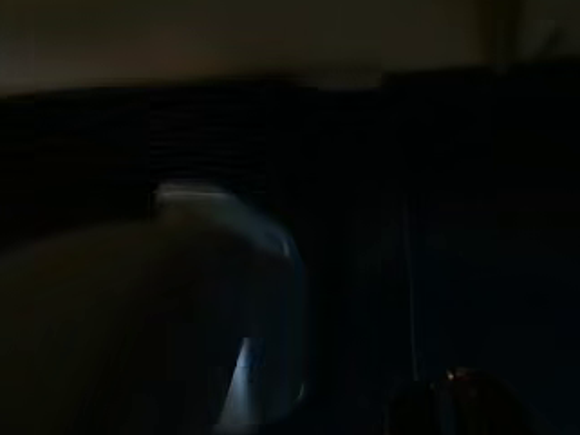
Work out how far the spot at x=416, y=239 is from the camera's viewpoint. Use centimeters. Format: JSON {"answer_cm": 58.4}
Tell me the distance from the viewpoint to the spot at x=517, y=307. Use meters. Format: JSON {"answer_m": 0.575}
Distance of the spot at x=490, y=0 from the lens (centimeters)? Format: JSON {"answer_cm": 58.4}
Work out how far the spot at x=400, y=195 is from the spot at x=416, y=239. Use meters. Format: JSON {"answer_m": 0.037}
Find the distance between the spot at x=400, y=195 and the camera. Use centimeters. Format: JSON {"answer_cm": 58.9}
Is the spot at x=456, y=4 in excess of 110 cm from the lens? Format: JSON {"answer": false}
